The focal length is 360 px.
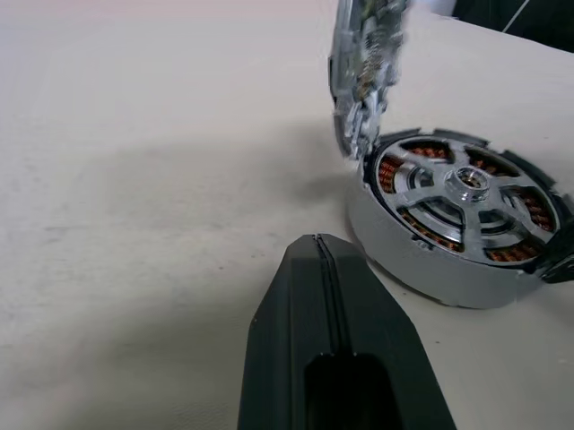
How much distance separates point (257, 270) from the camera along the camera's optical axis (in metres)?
0.135

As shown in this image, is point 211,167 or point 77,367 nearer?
point 77,367

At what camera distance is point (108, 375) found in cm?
10.0

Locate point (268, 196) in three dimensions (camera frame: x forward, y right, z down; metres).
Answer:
(0.169, -0.009, -0.010)

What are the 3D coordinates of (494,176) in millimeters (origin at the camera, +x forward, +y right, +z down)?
(160, 96, -19)

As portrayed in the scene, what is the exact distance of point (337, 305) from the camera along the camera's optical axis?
0.214 feet

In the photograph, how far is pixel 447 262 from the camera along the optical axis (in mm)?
122

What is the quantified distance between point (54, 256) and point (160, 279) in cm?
4.2

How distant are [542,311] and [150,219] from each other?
165mm

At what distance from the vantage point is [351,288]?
69mm

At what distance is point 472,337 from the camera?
12.4 centimetres

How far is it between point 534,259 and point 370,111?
0.268ft

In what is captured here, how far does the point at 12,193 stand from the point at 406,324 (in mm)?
171

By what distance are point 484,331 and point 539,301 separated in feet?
0.115

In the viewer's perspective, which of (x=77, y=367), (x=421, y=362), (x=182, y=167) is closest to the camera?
(x=421, y=362)

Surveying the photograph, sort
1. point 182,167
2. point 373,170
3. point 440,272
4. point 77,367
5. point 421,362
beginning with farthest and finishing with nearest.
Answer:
point 182,167
point 373,170
point 440,272
point 77,367
point 421,362

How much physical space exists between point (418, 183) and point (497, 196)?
0.109 ft

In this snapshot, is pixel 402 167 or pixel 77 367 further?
pixel 402 167

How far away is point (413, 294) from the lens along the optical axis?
0.134 meters

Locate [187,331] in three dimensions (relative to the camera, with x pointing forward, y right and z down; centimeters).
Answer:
(11.3, -3.2, 3.7)

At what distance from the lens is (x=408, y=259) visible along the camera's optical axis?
0.418ft

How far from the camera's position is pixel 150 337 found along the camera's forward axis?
11.0 cm

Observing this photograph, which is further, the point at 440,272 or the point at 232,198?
the point at 232,198
